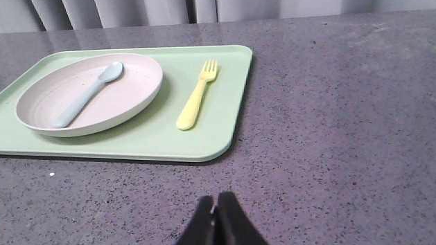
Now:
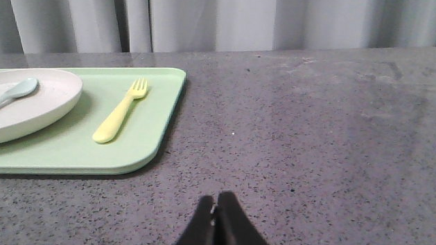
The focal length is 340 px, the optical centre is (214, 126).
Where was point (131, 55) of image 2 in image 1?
[198, 27]
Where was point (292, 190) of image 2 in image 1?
[354, 183]
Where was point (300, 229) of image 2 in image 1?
[359, 222]
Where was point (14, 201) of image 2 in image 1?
[124, 183]
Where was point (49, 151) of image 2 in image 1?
[143, 137]
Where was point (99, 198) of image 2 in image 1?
[188, 183]
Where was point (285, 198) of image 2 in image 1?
[347, 191]
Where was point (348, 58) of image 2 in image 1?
[424, 23]
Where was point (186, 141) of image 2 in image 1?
[255, 128]
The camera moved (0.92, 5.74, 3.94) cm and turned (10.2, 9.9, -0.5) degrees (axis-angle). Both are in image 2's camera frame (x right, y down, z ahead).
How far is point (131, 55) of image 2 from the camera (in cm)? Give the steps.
Match in image 1: (198, 27)
Lens distortion: small
With the camera's turn undone = (198, 27) rotated by (-10.2, -9.9, 0.5) degrees = (140, 88)
Disparity in y = 88 - 55 = 33 px
Pixels from centre = 88 - 126 = -38 px
Depth = (focal length × move down - pixels from centre × move ahead) / disparity = (340 × 5.74 - (-38) × 3.94) / 33 = (1951.6 - (-149.72)) / 33 = 2101.32 / 33 = 63.7 cm
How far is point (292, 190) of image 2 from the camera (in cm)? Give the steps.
Match in image 1: (354, 183)
Lens distortion: small
With the camera's turn undone = (354, 183) rotated by (-10.2, -9.9, 0.5) degrees = (293, 244)
Disparity in y = 244 - 190 = 54 px
Pixels from centre = 244 - 126 = 118 px
Depth = (focal length × move down - pixels from centre × move ahead) / disparity = (340 × 5.74 - 118 × 3.94) / 54 = (1951.6 - 464.92) / 54 = 1486.68 / 54 = 27.5 cm
